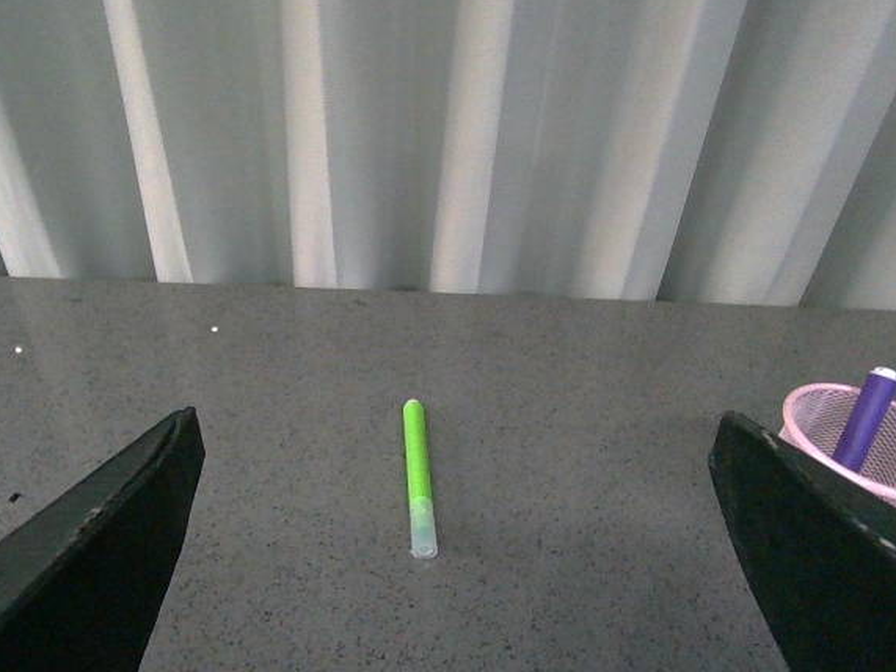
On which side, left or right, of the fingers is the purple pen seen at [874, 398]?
Right.

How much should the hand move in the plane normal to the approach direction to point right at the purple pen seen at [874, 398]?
29.0 cm right; 17.4 cm down.

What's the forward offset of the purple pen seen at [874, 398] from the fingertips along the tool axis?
22.7 cm.

